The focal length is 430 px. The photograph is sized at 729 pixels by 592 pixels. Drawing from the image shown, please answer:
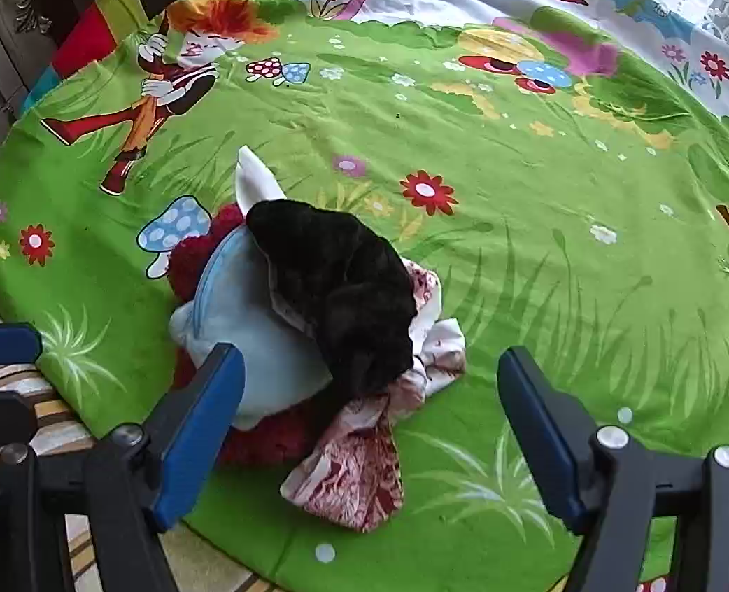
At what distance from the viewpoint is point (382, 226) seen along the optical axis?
0.270m

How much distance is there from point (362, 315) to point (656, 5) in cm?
53.7

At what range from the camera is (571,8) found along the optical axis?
0.377m

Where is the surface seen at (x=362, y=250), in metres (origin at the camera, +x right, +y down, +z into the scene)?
(-0.001, -0.017, 0.161)

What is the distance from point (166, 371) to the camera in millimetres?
227

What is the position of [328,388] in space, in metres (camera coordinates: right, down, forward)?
(-0.016, 0.041, 0.189)

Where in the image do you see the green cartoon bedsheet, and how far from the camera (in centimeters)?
[541, 220], 27.2 centimeters

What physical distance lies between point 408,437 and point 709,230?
28.6 centimetres

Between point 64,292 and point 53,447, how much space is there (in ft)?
0.369

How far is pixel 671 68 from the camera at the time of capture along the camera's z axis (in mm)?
350

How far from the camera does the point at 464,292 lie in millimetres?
249

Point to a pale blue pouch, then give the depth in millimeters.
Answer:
(254, 339), 161 millimeters

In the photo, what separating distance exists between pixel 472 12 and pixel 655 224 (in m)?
0.312

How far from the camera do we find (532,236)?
0.266 metres

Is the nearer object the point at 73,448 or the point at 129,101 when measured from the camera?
the point at 73,448

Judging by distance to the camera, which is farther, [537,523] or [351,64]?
[351,64]

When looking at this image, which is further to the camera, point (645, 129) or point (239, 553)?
point (645, 129)

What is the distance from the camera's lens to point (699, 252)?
25.7 centimetres

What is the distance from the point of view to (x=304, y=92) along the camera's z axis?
12.99 inches
